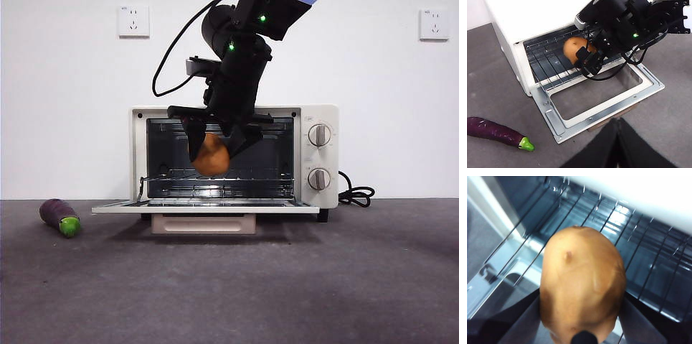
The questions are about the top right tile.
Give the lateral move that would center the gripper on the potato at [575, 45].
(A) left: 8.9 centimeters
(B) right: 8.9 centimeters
A

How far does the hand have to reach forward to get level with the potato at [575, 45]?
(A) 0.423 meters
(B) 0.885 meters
A

